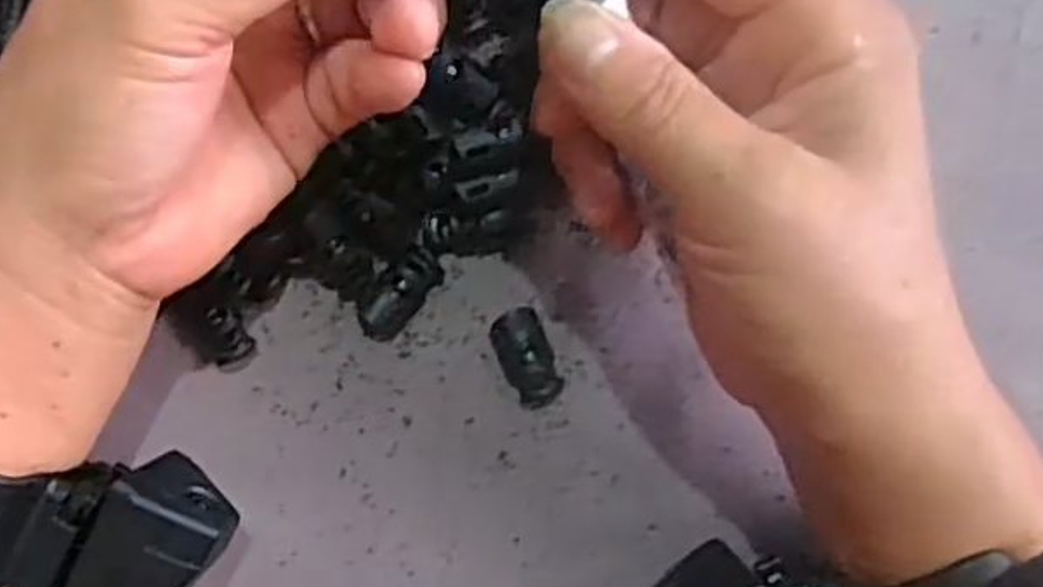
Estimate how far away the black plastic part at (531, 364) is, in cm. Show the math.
Endpoints: (507, 311), (546, 408)
Physical span: about 3.1 cm
Apparent span = sqrt((546 - 507)^2 + (408 - 311)^2) = 105 px
Focal length: about 1050 px
Distance = focal length * physical span / apparent span = 1050 * 3.1 / 105 = 31.0 cm
